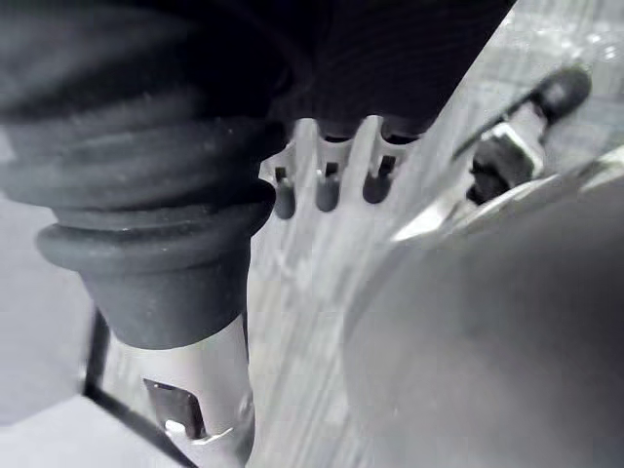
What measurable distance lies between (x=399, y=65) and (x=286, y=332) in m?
0.634

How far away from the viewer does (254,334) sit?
2.251 feet

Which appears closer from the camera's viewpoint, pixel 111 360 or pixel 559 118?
pixel 559 118

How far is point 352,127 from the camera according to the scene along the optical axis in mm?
107

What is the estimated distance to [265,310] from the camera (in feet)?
2.200

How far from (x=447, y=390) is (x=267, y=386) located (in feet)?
2.086

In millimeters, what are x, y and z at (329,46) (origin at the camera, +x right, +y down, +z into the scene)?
(5, -42, 63)

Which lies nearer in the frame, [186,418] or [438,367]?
[186,418]

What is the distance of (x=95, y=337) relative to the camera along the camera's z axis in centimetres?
85.1

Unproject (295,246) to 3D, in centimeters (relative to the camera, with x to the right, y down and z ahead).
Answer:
(-1.6, 0.3, 63.1)

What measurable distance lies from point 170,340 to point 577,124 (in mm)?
625

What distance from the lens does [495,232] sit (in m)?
0.099

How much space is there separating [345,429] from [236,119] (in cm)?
72.6

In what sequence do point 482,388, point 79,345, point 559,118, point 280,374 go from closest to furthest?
point 482,388 < point 559,118 < point 280,374 < point 79,345

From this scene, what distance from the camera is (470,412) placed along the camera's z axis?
0.395 ft

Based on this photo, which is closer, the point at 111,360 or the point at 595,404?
the point at 595,404

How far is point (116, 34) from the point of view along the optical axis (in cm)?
3.6

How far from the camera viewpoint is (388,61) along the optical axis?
0.073 meters

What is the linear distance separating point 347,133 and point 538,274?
8.1cm

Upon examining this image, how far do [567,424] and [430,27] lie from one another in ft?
0.426

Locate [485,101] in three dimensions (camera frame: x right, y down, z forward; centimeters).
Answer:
(29.8, -23.5, 48.5)

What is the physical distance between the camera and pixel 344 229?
59.2cm

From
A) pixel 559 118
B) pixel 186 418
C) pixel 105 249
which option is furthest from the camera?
pixel 559 118
